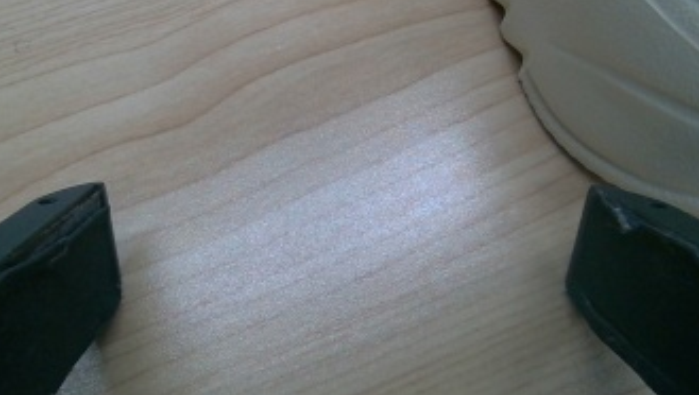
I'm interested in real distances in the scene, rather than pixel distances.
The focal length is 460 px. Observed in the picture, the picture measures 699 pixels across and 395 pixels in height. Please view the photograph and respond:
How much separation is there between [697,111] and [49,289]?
0.374 ft

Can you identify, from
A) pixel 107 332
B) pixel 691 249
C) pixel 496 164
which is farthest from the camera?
pixel 496 164

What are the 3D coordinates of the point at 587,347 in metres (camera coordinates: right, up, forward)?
(0.050, -0.032, 0.100)

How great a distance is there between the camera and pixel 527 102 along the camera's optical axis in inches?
4.86

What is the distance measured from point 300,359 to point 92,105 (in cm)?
7.9

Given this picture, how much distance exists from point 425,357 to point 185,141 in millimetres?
73

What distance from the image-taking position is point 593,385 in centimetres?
9.7

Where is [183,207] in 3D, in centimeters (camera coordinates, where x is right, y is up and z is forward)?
(-3.8, -0.2, 10.1)

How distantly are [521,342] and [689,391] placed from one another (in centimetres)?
3.2

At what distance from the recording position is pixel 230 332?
9.2 centimetres

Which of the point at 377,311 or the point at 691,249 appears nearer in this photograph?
the point at 691,249

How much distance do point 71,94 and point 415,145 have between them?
0.283 ft

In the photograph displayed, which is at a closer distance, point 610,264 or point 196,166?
point 610,264

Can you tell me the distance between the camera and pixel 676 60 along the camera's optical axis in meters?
0.088

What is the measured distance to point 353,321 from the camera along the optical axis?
9.6 centimetres

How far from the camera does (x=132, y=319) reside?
0.297 feet

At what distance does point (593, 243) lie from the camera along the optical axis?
8.3cm

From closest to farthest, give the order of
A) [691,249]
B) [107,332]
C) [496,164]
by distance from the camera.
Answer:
[691,249], [107,332], [496,164]

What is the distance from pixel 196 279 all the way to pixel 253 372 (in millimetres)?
23

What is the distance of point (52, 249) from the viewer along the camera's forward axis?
6.2 centimetres

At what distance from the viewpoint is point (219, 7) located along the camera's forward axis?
0.410 ft

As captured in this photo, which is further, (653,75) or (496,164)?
(496,164)

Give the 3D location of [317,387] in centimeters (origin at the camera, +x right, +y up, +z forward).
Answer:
(-0.6, -3.8, 9.0)
